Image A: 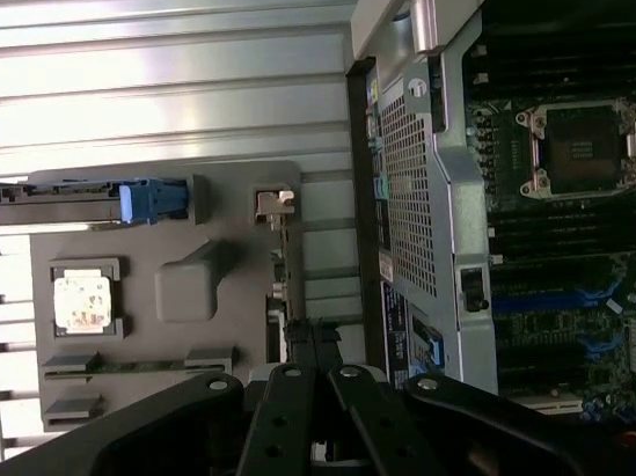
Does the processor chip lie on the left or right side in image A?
Left.

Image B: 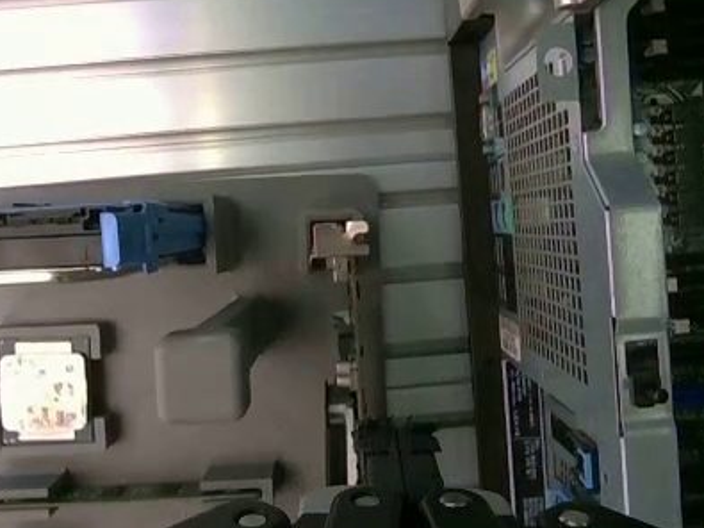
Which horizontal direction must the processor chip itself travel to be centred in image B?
Right.

